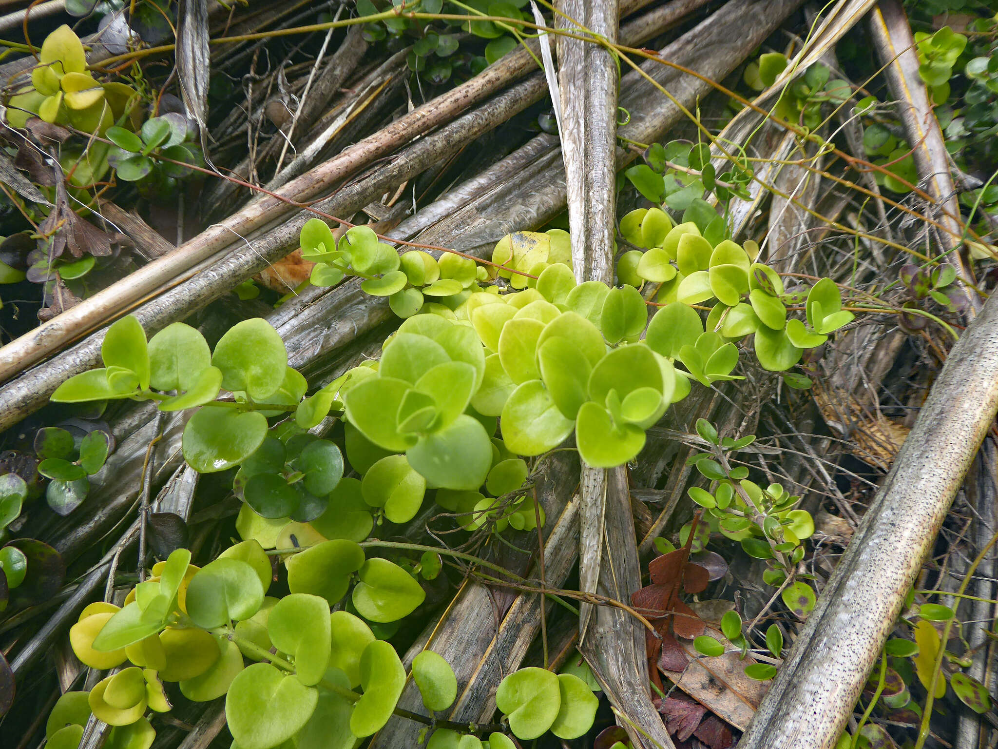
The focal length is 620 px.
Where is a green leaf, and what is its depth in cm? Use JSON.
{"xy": [376, 688], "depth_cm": 22.9}
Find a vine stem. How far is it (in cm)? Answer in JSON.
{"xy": [355, 695], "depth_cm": 23.3}
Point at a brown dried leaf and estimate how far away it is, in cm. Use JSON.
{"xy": [720, 683], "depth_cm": 28.8}
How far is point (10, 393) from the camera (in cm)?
29.3
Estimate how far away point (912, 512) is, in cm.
26.9
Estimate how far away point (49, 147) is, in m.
0.375
